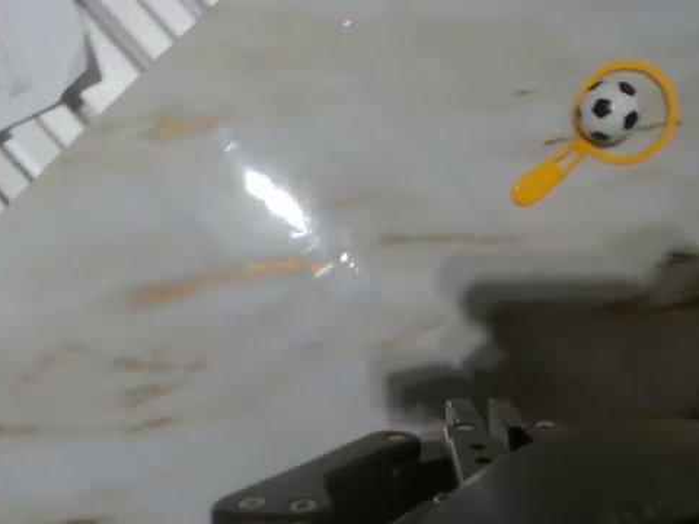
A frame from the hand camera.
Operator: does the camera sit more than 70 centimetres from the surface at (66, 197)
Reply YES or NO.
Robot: NO
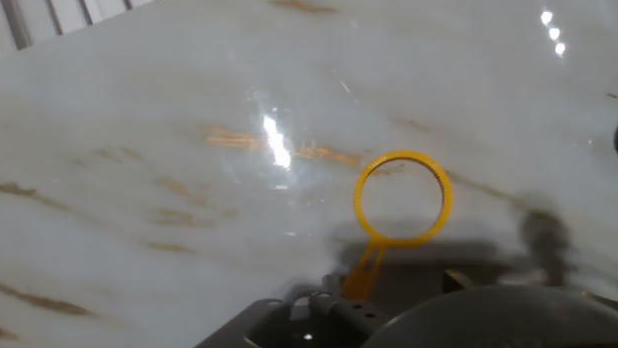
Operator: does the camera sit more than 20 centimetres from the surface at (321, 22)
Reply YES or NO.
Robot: YES
